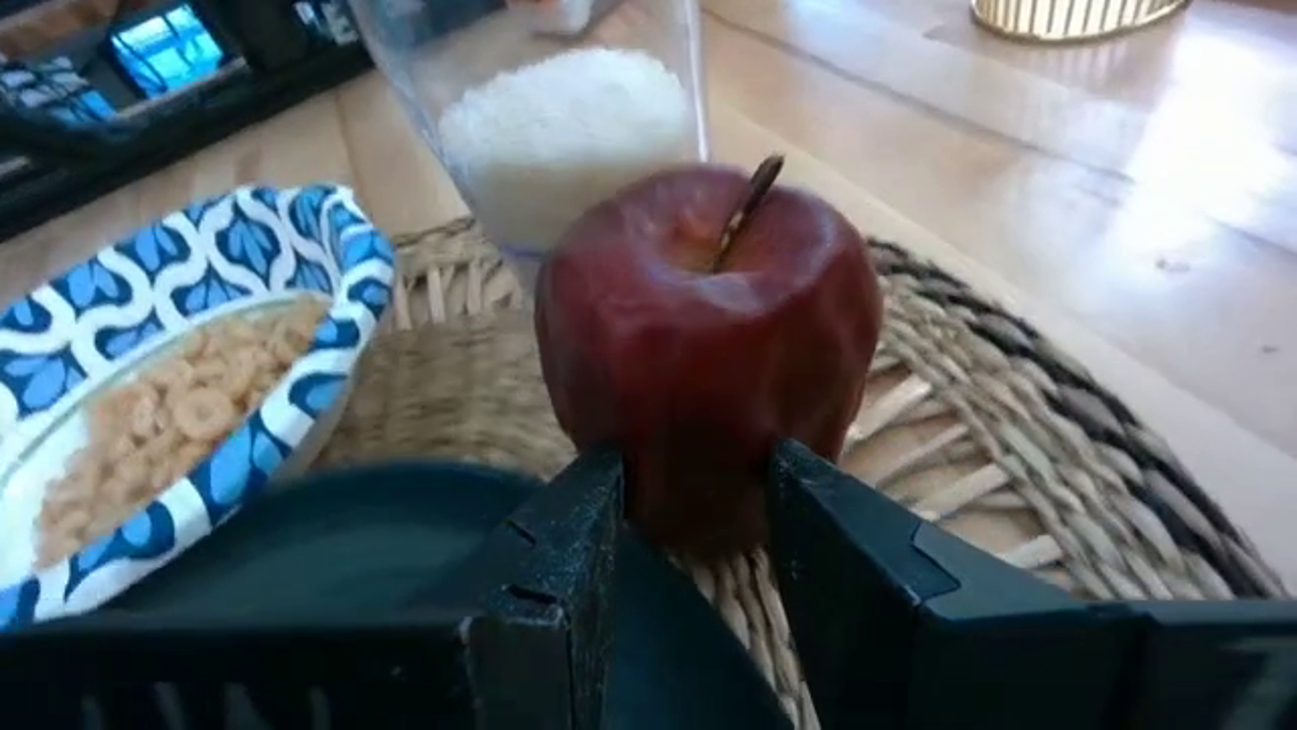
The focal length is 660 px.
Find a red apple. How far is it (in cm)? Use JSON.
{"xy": [704, 363], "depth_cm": 9.8}
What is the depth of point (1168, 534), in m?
0.127
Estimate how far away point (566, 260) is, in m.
0.116
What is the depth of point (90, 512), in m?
0.199
